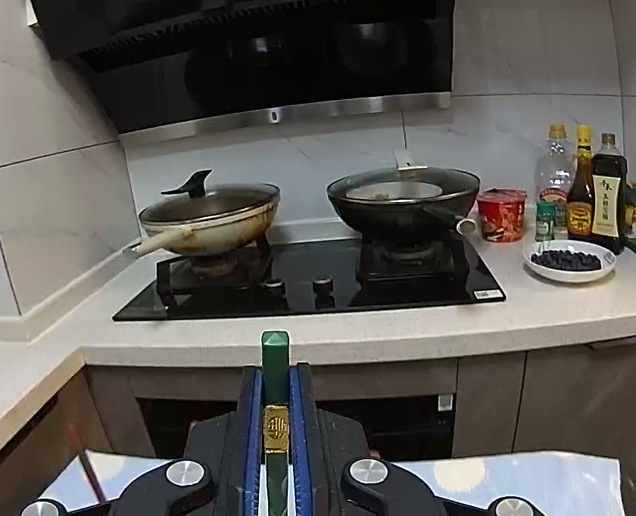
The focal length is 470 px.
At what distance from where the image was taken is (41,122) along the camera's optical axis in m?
0.887

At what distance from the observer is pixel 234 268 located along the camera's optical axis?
3.411 ft

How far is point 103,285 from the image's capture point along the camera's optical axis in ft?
3.589

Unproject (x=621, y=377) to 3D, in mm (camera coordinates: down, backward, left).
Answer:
(213, -709, -560)

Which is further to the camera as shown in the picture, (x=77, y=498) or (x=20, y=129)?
(x=20, y=129)

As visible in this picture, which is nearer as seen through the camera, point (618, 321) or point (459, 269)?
point (618, 321)

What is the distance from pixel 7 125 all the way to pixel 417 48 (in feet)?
2.966

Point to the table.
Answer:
(540, 483)

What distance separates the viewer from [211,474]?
0.247ft

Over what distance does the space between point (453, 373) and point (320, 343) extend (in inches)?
8.92

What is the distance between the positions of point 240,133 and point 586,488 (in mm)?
1120

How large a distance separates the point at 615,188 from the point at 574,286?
0.274 metres

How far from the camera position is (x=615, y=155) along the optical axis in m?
0.871

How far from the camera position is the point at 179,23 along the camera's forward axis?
0.858 metres

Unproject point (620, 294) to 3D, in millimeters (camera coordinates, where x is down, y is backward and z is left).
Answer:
(65, -739, -563)

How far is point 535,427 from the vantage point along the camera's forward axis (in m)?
0.758

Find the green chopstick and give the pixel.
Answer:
[275, 513]

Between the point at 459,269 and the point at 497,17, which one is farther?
the point at 497,17

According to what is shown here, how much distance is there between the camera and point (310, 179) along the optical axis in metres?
1.246
